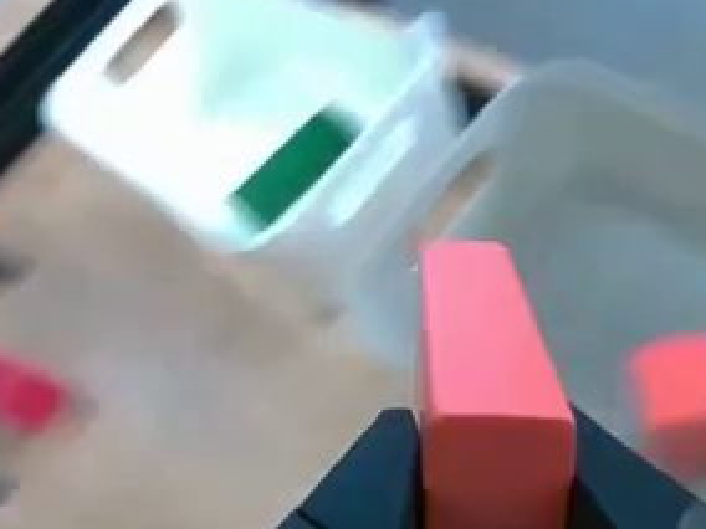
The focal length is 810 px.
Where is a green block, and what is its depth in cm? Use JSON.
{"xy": [292, 170], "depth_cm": 44.8}
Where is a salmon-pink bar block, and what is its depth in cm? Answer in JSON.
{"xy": [483, 413], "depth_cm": 8.4}
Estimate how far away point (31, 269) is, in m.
0.505
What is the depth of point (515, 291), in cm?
12.3
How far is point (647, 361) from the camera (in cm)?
27.8
